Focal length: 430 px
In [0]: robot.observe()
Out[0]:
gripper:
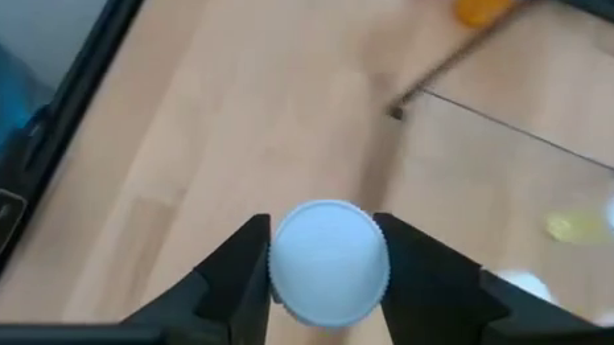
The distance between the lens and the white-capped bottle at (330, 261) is ninety-one millimetres.
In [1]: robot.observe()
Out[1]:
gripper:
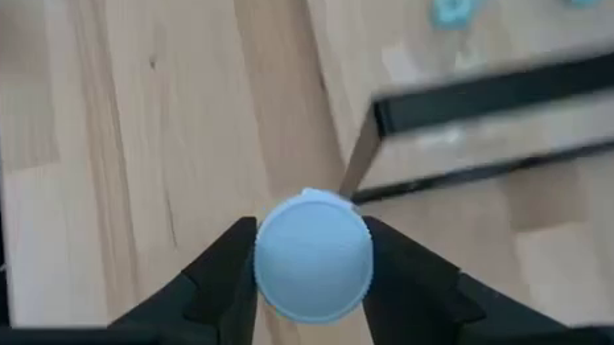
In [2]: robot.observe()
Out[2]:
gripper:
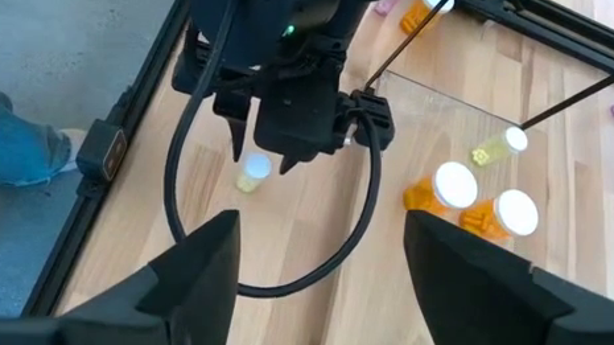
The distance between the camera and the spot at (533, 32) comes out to six hundred ninety millimetres.
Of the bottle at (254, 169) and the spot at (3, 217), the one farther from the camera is the spot at (3, 217).
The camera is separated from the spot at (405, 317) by four hundred twenty-nine millimetres.
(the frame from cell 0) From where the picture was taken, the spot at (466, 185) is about three hundred forty-three millimetres away.
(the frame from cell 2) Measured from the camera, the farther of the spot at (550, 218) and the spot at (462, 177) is the spot at (550, 218).
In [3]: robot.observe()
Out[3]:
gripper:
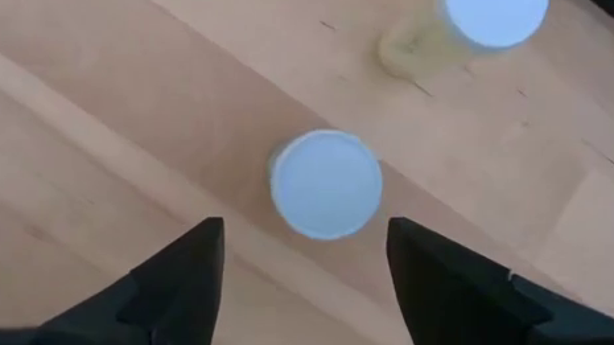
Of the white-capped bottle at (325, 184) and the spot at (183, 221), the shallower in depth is the white-capped bottle at (325, 184).
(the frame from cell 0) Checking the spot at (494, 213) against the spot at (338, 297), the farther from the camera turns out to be the spot at (494, 213).
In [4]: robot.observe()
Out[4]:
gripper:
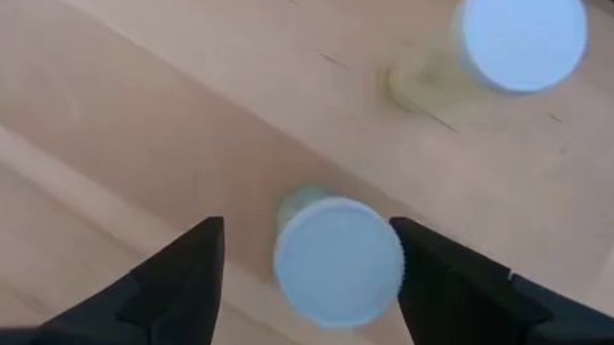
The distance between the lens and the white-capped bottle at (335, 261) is eighty-six millimetres.
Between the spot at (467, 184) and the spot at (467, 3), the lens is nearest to the spot at (467, 3).
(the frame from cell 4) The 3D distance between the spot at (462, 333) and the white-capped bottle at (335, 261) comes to twenty-five millimetres.
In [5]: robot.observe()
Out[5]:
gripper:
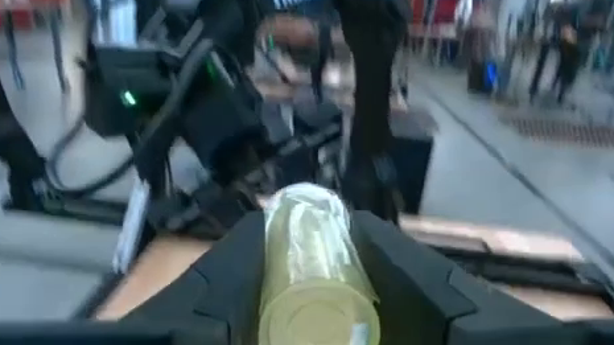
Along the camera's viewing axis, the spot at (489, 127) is four thousand nine hundred forty-two millimetres out.
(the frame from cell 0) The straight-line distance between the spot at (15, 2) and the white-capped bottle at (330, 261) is one thousand three hundred seventy-two millimetres.
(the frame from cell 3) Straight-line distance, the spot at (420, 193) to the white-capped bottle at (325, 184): seventy-seven millimetres.
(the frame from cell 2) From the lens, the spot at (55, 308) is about three hundred seventy-two millimetres away.
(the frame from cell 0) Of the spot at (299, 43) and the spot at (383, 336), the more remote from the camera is the spot at (299, 43).
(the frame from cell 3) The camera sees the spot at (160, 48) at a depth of one hundred fifty-three millimetres.
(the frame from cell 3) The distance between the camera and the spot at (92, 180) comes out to one hundred fifty-three millimetres.
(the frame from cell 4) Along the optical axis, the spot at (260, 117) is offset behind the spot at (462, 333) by sixty-seven millimetres.
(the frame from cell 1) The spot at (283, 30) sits two hundred eighty-eight millimetres from the camera.
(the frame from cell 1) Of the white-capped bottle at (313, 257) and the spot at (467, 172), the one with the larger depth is the spot at (467, 172).
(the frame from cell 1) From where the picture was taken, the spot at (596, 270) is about two hundred sixty-three millimetres away.
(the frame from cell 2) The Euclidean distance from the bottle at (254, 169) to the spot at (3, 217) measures nine hundred ninety-seven millimetres.
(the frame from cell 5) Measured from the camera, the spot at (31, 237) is two thousand one hundred forty-five millimetres away.
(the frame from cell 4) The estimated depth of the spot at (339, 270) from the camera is eighty-six millimetres.
